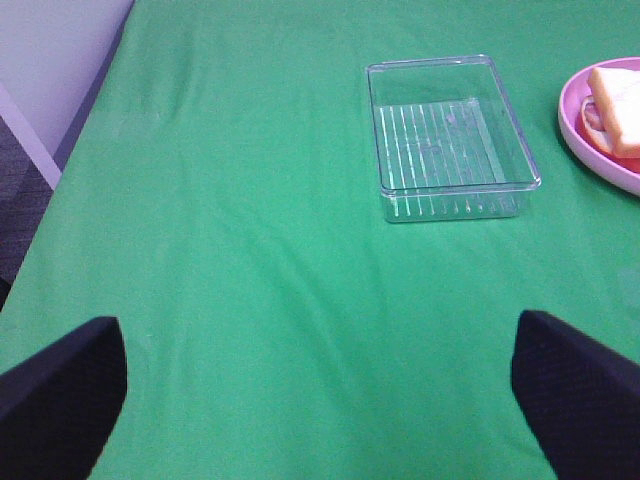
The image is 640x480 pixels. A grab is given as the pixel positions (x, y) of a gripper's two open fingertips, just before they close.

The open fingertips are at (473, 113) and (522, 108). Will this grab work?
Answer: Yes

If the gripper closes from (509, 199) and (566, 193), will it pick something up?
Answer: No

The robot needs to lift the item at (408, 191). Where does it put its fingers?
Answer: [[470, 120], [528, 113]]

